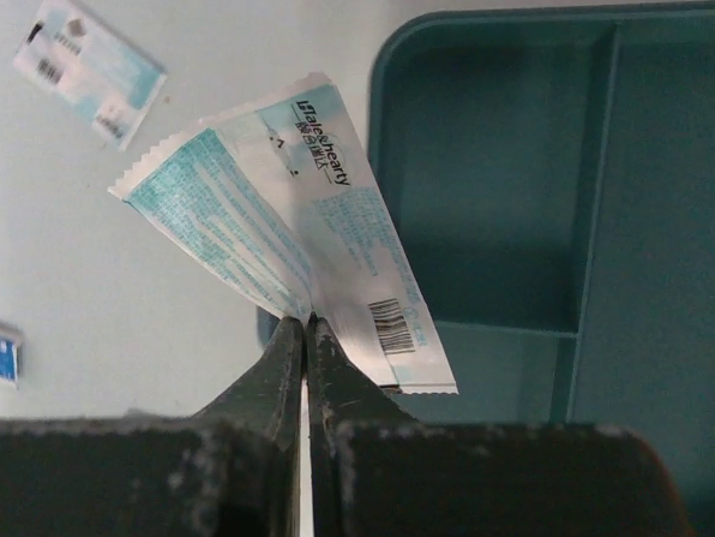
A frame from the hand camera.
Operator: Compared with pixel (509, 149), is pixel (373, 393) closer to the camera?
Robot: yes
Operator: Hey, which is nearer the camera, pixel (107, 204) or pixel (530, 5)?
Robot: pixel (530, 5)
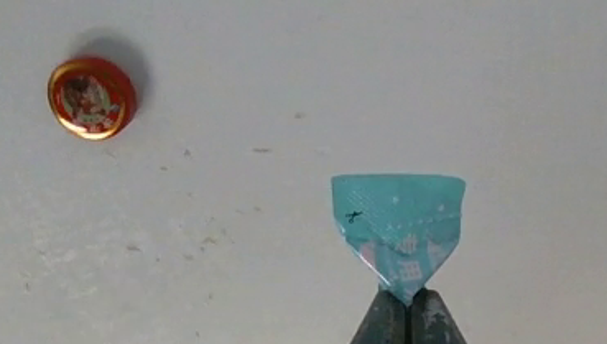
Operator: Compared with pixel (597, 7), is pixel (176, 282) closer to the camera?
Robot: no
